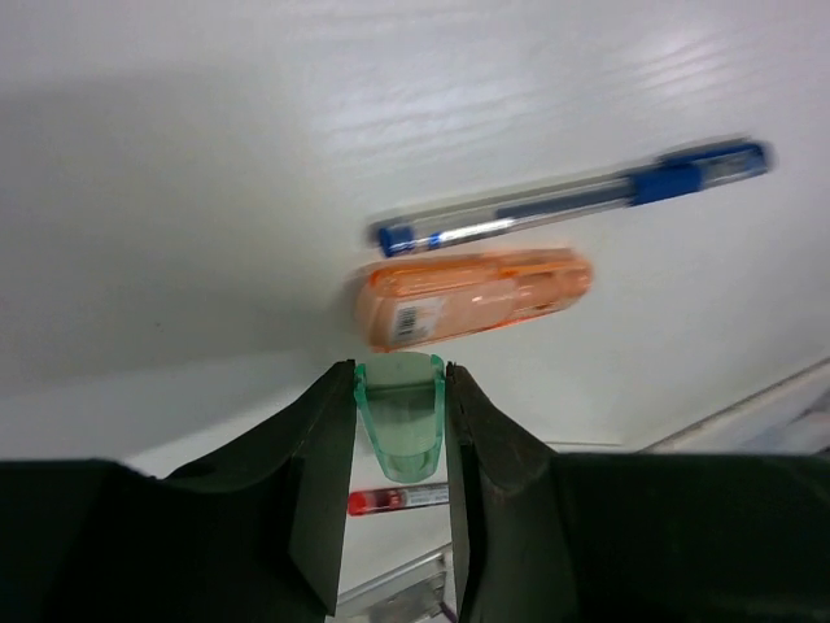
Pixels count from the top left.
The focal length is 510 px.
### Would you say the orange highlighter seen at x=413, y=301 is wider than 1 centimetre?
Yes

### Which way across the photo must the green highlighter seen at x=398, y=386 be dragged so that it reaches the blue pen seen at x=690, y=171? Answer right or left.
right

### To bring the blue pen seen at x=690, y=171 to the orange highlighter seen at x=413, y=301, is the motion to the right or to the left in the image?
left

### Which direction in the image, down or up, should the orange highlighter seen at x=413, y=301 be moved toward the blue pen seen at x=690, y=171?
up

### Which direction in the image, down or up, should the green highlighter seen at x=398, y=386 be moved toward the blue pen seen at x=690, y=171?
up

